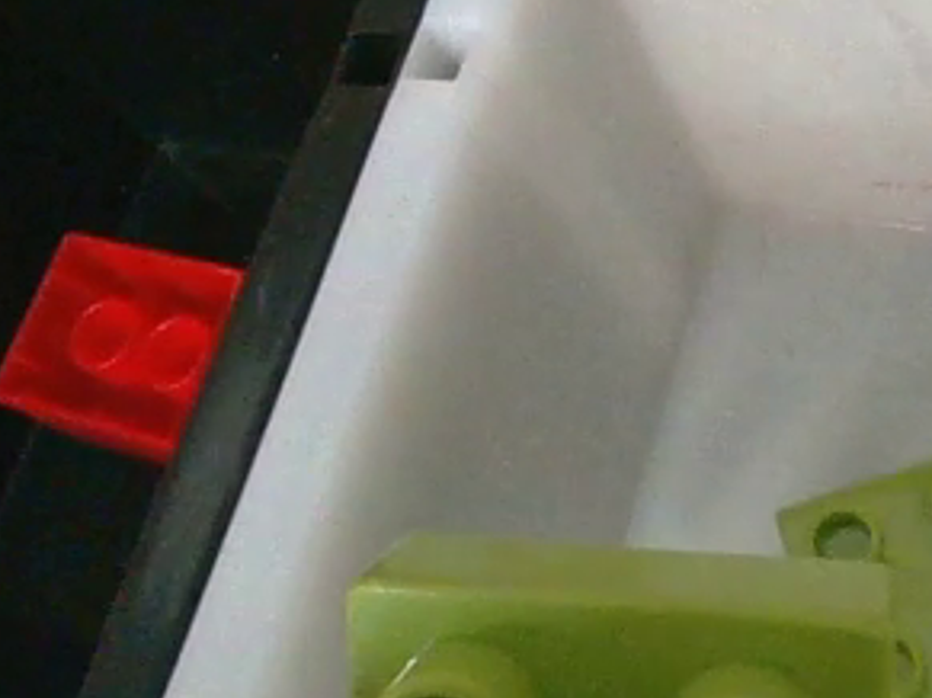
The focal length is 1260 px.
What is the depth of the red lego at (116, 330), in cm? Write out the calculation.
Physical span ≈ 3.2 cm
Opposite edges: (77, 433), (148, 251)
Span in the image = √((148 − 77)² + (433 − 251)²) = 195 px
Depth = focal length × physical span / span in the image = 1260 × 3.2 / 195 = 20.7 cm
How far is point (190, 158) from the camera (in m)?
0.246
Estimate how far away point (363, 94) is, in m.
0.138
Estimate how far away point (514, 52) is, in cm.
13.7
